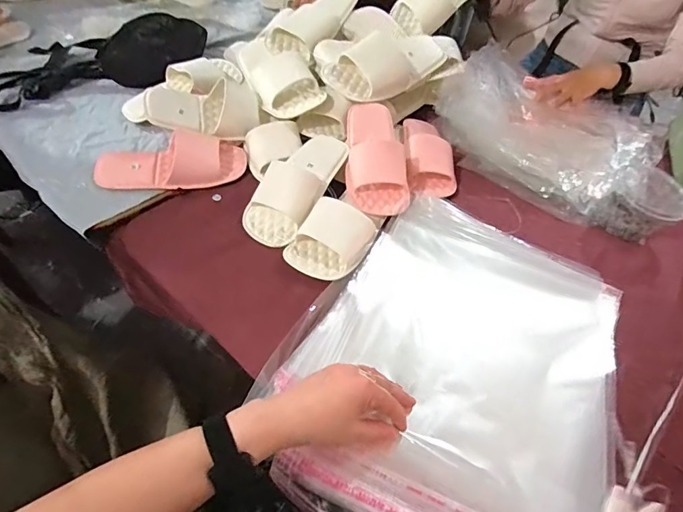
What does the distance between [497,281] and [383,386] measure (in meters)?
0.278

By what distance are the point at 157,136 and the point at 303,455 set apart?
625mm

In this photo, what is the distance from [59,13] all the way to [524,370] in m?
1.185

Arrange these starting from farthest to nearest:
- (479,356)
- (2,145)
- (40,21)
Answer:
(40,21)
(2,145)
(479,356)

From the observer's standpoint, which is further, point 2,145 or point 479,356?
point 2,145

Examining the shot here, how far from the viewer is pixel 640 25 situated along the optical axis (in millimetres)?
1125

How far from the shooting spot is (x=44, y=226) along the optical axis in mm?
1570

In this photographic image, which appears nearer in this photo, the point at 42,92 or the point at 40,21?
the point at 42,92

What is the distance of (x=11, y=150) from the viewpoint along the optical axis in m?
0.699

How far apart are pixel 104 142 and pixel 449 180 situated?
2.040 feet

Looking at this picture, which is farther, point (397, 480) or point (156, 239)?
point (156, 239)

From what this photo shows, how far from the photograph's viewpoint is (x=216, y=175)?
701 mm

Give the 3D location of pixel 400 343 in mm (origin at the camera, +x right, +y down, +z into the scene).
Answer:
(72, 108, 531)

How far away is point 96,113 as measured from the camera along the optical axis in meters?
0.801

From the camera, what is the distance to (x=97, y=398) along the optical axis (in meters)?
0.733

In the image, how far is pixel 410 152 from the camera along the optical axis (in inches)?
29.89

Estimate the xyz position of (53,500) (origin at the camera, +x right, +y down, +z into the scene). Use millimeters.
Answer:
(-217, 184, 317)

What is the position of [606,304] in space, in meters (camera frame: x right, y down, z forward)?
(0.370, 0.069, 0.610)

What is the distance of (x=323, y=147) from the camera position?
73.3 cm

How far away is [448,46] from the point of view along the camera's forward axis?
0.927m

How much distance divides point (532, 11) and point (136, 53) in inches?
88.77

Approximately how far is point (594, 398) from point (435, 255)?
26.5 centimetres

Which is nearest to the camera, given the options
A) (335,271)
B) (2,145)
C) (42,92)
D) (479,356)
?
(479,356)
